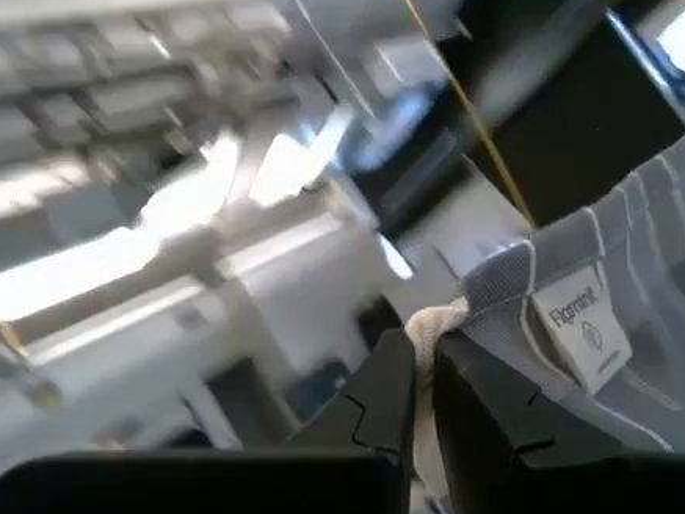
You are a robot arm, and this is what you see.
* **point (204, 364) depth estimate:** 3.829 m
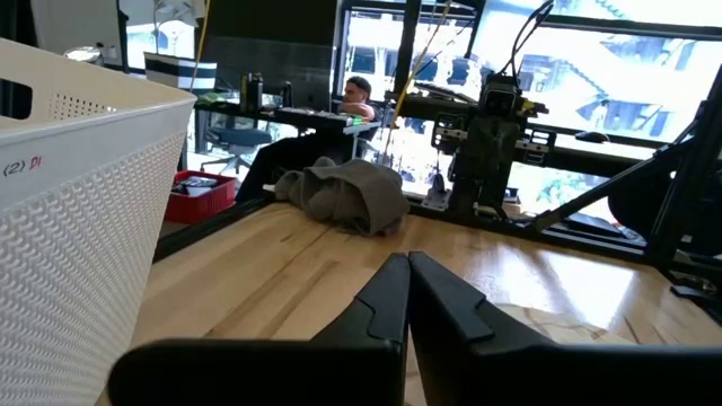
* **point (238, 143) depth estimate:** 3.537 m
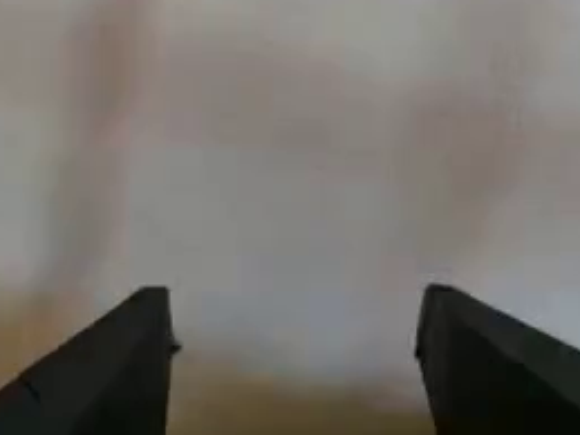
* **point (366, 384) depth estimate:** 0.140 m
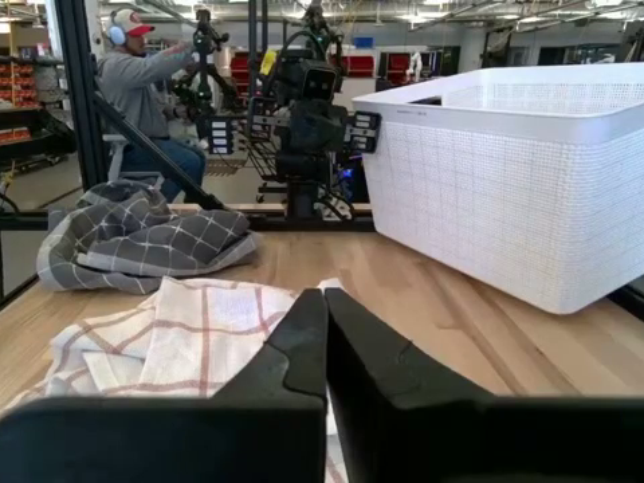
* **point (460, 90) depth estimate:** 0.785 m
